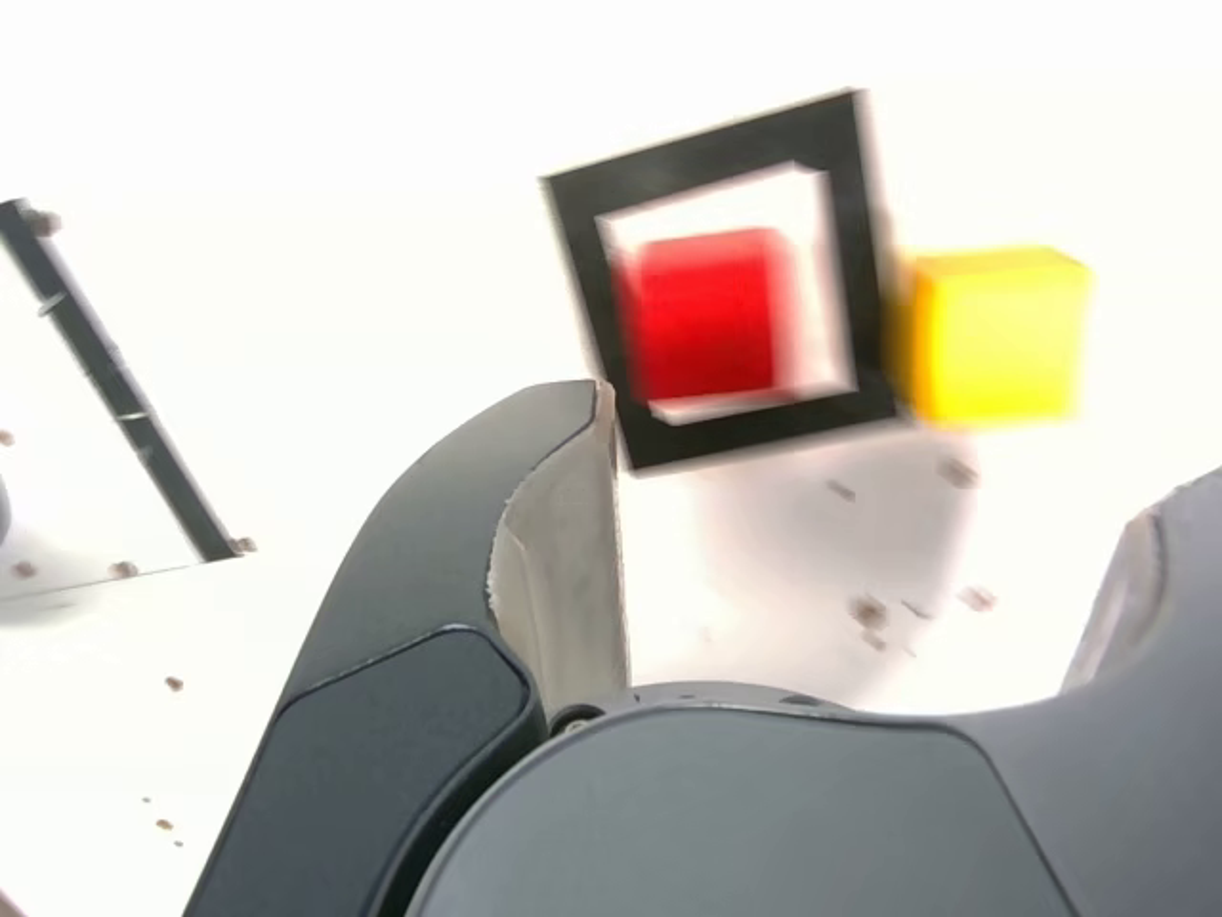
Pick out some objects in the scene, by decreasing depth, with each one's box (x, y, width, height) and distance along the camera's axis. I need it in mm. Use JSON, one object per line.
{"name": "red cube", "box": [619, 229, 168, 172], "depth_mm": 196}
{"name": "yellow cube", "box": [888, 246, 202, 182], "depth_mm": 189}

